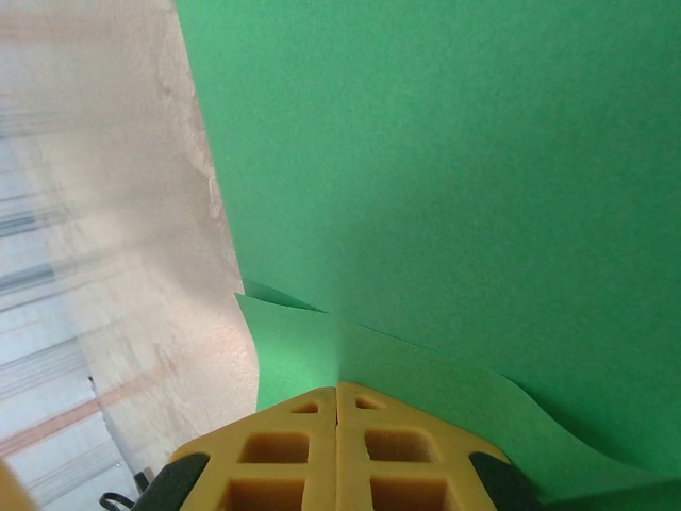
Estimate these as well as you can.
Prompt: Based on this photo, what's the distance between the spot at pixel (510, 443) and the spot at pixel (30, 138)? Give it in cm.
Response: 39

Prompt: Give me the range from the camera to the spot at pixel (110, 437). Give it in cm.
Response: 66

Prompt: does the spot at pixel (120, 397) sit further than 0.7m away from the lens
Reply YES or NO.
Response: NO

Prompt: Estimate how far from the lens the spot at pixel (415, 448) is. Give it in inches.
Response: 3

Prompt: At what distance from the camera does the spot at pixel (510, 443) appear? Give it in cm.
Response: 6

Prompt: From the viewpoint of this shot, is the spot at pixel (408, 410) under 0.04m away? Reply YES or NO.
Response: NO

